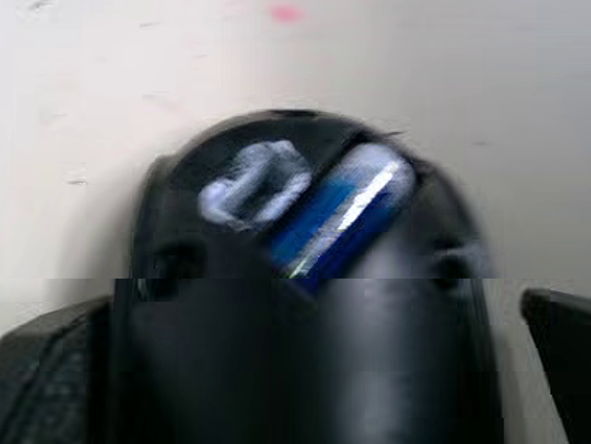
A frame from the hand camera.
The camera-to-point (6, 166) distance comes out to 114 millimetres.
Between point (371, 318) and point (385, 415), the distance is 14 millimetres.
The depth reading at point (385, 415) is 82 millimetres.
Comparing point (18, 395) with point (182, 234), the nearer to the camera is point (18, 395).
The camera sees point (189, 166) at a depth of 97 millimetres.
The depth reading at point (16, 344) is 72 millimetres.
